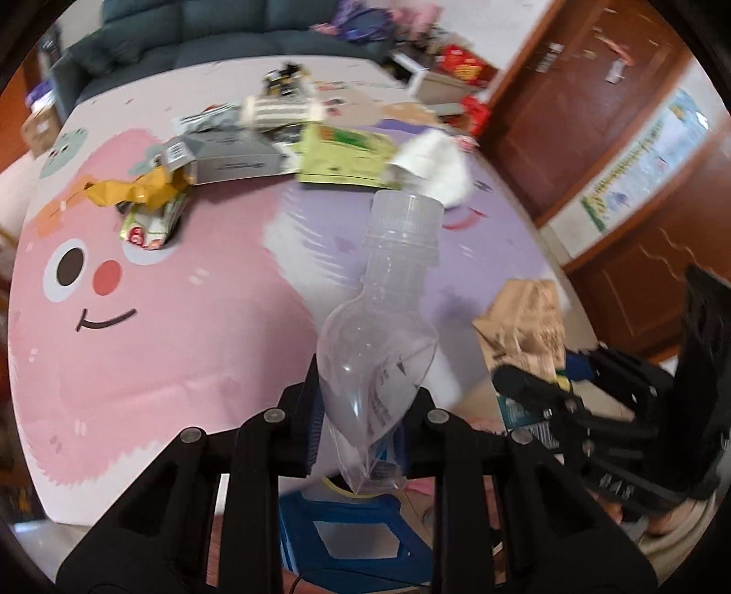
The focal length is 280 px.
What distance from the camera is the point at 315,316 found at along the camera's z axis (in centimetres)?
24.2

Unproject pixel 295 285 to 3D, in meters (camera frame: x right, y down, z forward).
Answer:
(-0.057, -0.005, 0.249)

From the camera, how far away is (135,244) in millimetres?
214

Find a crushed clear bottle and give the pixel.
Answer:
(389, 315)

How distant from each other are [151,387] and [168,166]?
0.621 ft

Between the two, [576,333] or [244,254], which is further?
[576,333]

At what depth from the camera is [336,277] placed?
0.265 meters

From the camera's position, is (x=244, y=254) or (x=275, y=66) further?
(x=275, y=66)

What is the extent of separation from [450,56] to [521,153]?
1.049 metres

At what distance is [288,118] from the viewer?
279 millimetres

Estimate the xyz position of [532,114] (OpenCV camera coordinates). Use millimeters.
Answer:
(1466, -1494, 1716)

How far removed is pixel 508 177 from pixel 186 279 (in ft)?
8.843

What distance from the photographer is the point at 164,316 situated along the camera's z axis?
20.0 cm

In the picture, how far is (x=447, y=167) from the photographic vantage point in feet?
0.965

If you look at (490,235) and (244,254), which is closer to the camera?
(244,254)

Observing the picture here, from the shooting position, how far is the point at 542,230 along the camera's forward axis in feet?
6.087

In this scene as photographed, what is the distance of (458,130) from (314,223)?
2.364 m

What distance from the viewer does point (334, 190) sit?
12.31 inches
